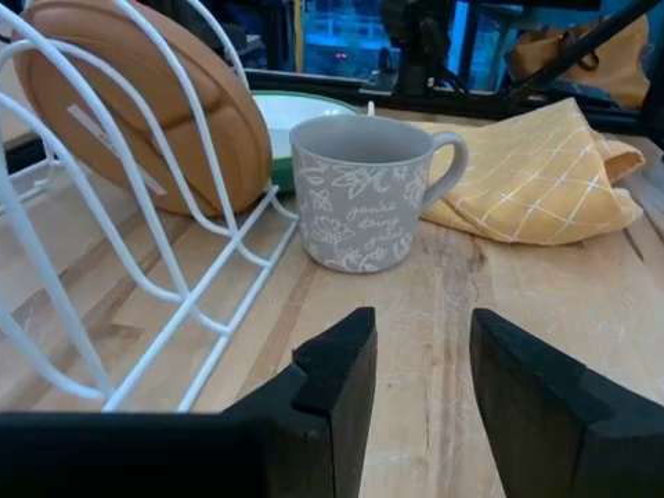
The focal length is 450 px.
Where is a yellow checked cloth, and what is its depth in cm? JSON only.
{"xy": [534, 195], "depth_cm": 36.6}
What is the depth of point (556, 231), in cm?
36.5
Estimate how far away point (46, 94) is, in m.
0.308
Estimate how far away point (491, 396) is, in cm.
8.9
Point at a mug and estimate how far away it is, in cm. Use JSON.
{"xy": [361, 195], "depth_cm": 29.3}
